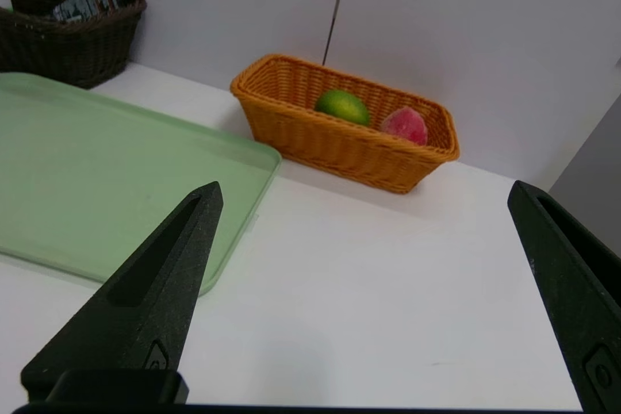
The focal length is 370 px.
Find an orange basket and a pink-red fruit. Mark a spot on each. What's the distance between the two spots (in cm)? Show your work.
Orange basket: at (341, 149), depth ≈ 46.8 cm
Pink-red fruit: at (403, 125), depth ≈ 50.5 cm
Offset in the image plane ≈ 9.4 cm
Depth offset = 50.5 - 46.8 = 3.7 cm
Total distance = √(offset in the image plane² + depth offset²) = √(9.4² + 3.7²) = 10.1 cm
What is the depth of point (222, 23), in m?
0.57
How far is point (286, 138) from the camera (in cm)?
47.9
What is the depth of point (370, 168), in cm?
48.0
